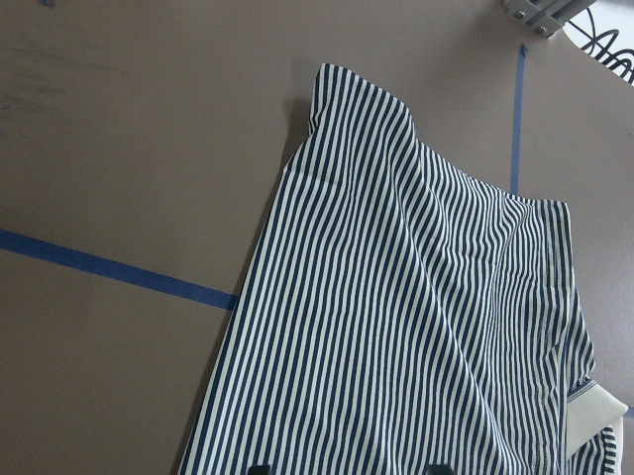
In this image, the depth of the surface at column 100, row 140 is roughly 0.277 meters.
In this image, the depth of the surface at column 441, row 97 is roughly 0.418 meters.
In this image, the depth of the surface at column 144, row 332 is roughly 0.262 meters.
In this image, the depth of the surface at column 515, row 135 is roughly 0.452 meters.
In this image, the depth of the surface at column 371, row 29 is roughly 0.399 meters.
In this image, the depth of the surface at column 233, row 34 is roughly 0.335 meters.
